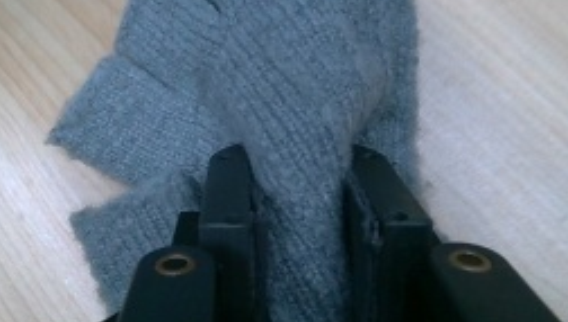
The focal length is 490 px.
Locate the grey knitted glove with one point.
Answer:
(273,73)

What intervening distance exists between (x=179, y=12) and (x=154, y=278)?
0.088 m

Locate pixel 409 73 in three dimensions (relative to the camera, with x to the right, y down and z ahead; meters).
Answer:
(0.032, -0.023, 0.128)

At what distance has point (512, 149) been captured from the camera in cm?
15.1

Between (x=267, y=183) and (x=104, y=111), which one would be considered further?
(x=104, y=111)

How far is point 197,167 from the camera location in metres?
0.127

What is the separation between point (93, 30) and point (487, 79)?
4.97 inches

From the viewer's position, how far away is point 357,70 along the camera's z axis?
101 millimetres

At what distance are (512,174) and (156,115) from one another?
0.106 meters

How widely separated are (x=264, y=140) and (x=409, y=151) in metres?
0.059

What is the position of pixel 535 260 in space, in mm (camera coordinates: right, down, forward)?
(72, 29, 146)

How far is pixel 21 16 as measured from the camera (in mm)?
156

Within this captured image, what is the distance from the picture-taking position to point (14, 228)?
5.69 inches

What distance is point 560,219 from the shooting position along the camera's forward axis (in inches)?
5.83

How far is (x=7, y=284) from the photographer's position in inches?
5.59

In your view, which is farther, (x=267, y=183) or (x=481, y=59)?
(x=481, y=59)

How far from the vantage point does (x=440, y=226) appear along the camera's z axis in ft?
0.483
